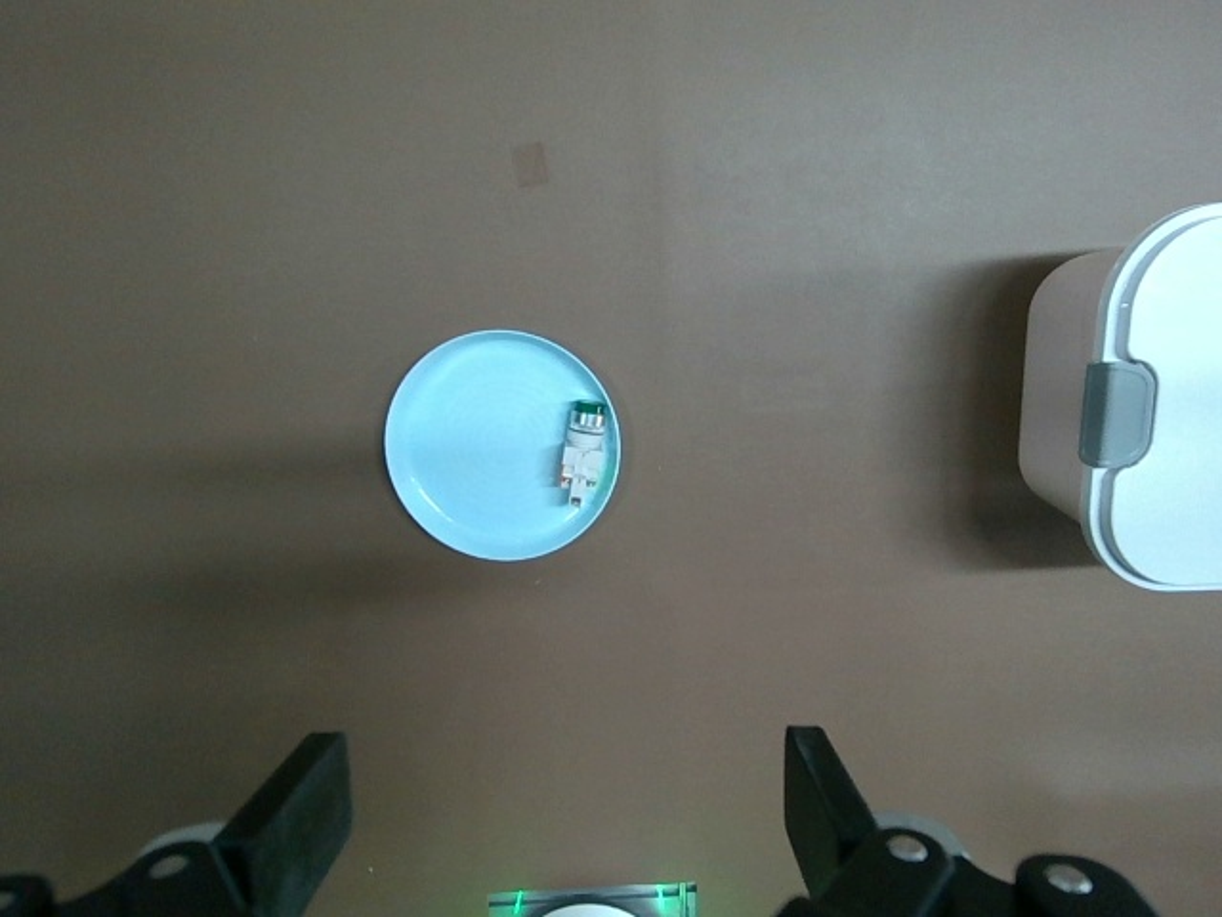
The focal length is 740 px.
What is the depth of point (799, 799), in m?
0.136
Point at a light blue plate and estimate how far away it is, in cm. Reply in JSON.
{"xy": [478, 421], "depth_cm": 59.1}
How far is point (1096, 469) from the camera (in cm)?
45.7
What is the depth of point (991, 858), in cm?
69.3
